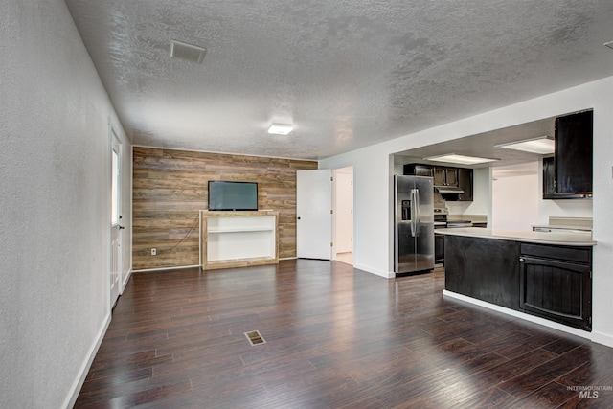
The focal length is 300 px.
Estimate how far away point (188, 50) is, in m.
2.200
